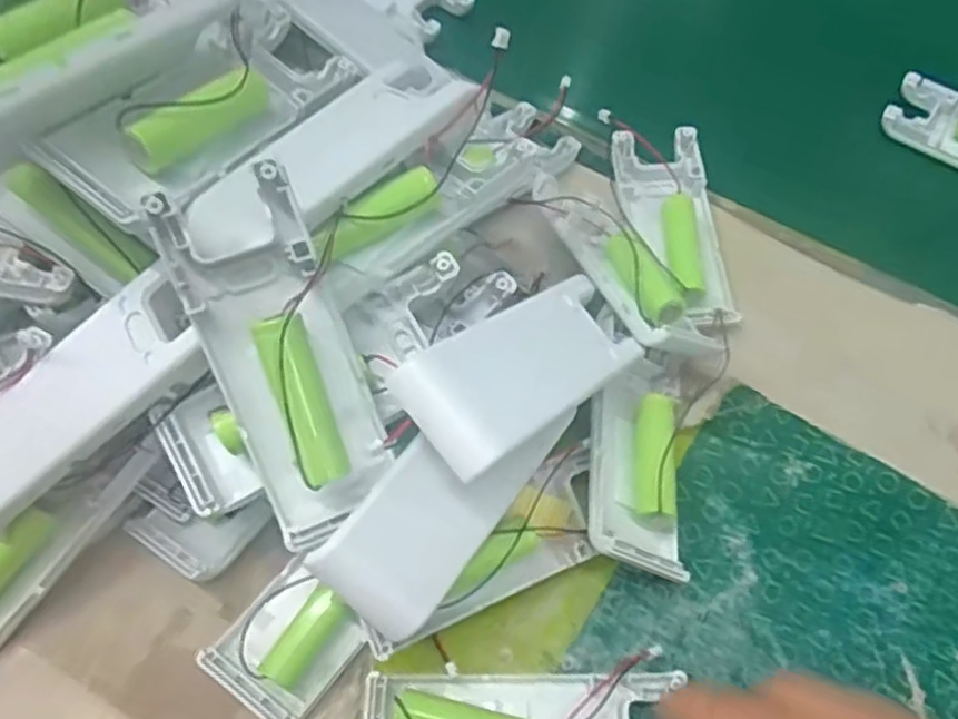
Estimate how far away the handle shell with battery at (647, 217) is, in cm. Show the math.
Endpoints: (678, 126), (725, 325)
Physical size ≈ 8.9 cm
Apparent size = √((725 - 678)² + (325 - 126)²) = 204 px
Focal length ≈ 760 px
Depth = focal length · physical size / apparent size = 760 · 8.9 / 204 = 33.2 cm
